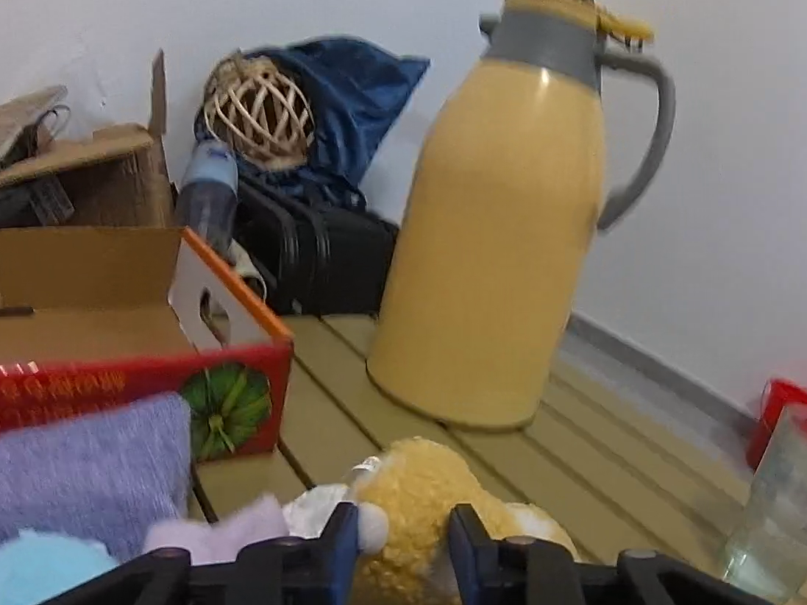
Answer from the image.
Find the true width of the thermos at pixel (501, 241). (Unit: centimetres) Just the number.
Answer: 12.8
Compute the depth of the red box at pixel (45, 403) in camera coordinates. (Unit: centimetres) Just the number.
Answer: 20.2
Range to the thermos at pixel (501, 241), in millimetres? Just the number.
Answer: 333
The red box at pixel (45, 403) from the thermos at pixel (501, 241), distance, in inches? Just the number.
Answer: 10.6
